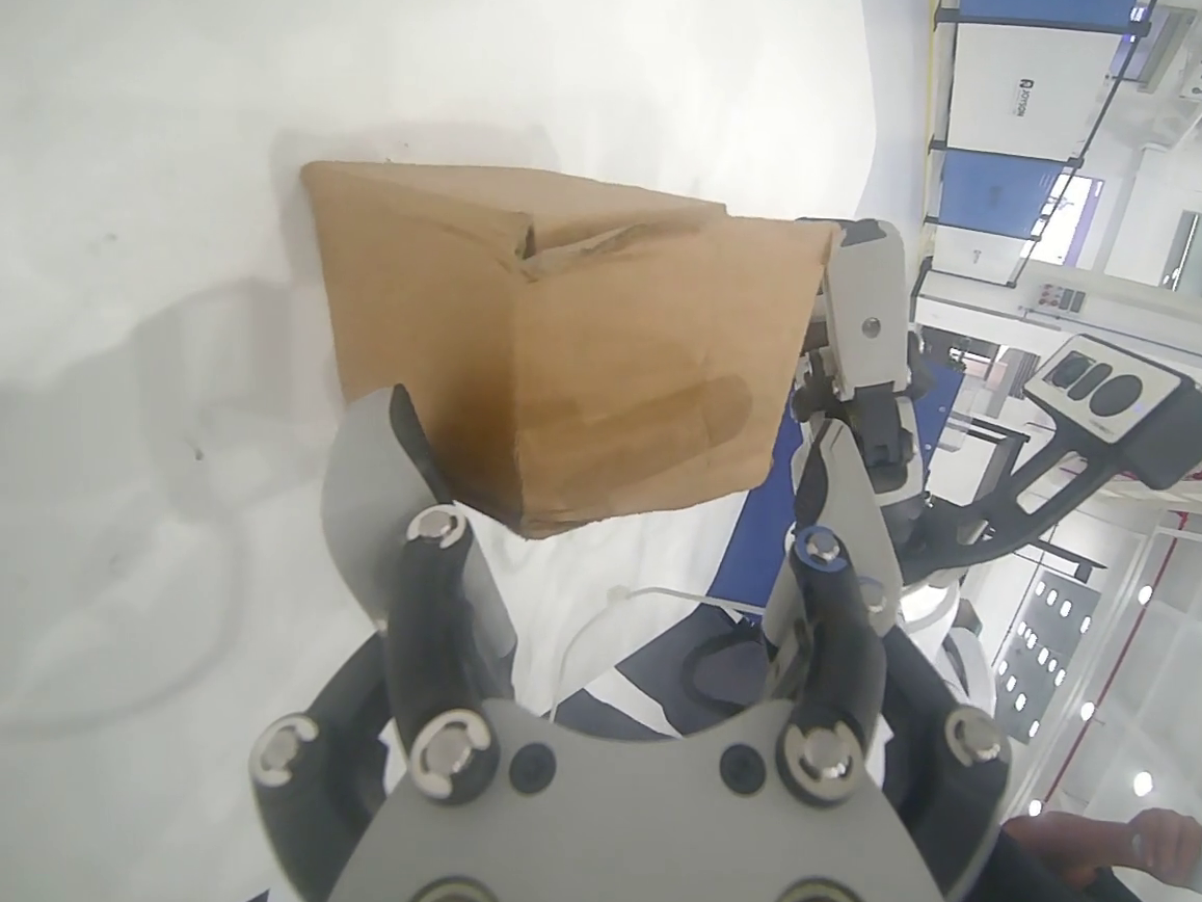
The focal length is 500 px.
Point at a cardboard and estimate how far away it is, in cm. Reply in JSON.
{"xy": [593, 350], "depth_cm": 9.7}
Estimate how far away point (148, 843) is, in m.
0.14
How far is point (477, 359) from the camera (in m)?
0.10
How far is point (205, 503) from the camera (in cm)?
13.0
